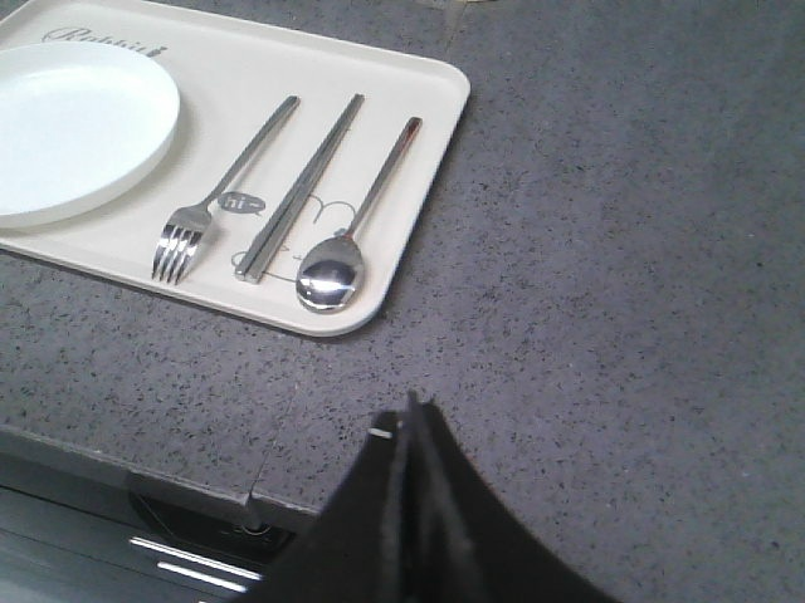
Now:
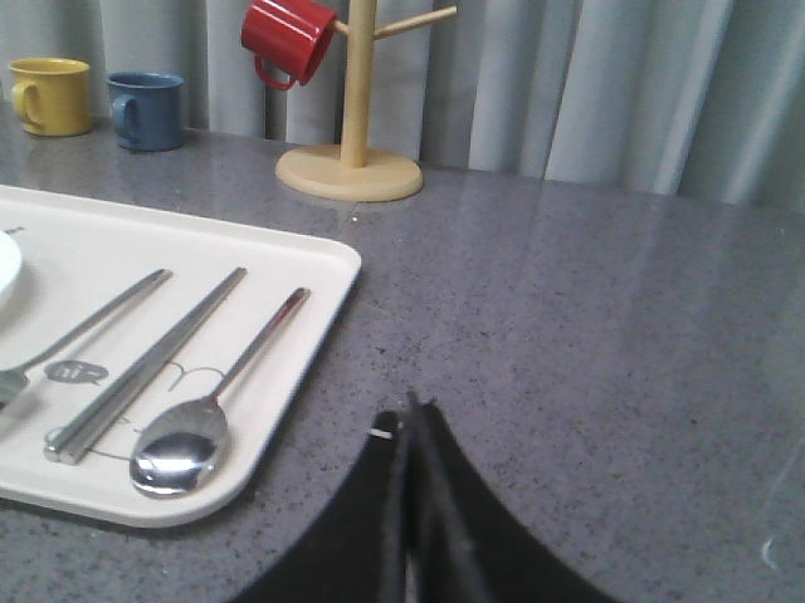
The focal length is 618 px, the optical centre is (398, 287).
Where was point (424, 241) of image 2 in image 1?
[533, 55]
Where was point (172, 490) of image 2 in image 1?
[327, 306]
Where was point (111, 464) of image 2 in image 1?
[282, 284]
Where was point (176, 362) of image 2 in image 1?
[316, 195]
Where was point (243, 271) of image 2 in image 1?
[361, 98]
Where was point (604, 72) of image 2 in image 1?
out of view
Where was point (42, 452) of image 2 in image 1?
[233, 274]
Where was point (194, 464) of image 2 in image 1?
[341, 286]
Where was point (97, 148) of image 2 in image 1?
out of view
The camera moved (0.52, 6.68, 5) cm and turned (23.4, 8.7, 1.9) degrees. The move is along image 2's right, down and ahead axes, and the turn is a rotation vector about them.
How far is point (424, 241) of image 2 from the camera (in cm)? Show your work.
In image 1: (533, 55)
Lens distortion: small
Without the rotation = (533, 55) rotated by (-23.4, -8.7, -1.9) degrees = (428, 317)
Parallax in y = 317 - 241 = 76 px
Pixels from centre = 317 - 287 = 30 px
Depth = (focal length · move down - pixels from centre · move ahead) / parallax = (618 · 6.68 - 30 · 5) / 76 = (4128.24 - 150) / 76 = 3978.24 / 76 = 52.3 cm
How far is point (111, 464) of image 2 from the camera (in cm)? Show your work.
In image 1: (282, 284)
Lens distortion: small
Without the rotation = (282, 284) rotated by (-23.4, -8.7, -1.9) degrees = (169, 564)
Parallax in y = 564 - 464 = 100 px
Pixels from centre = 564 - 287 = 277 px
Depth = (focal length · move down - pixels from centre · move ahead) / parallax = (618 · 6.68 - 277 · 5) / 100 = (4128.24 - 1385) / 100 = 2743.24 / 100 = 27.4 cm
